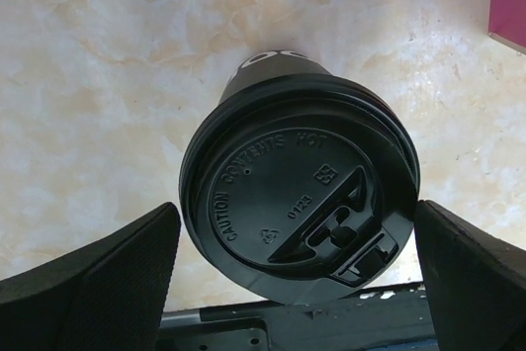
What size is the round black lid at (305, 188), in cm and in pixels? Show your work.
Real span ≈ 7.5 cm
Opposite edges: (180, 188), (417, 188)
Span in the image = 417 - 180 = 237 px
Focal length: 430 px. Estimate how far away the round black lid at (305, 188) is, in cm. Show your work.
Depth = focal length × real span / span in the image = 430 × 7.5 / 237 = 13.6 cm
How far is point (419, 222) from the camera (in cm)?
14.2
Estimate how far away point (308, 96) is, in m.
0.127
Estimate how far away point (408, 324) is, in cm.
35.5
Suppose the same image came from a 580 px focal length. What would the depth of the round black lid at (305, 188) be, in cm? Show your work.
Depth = focal length × real span / span in the image = 580 × 7.5 / 237 = 18.4 cm
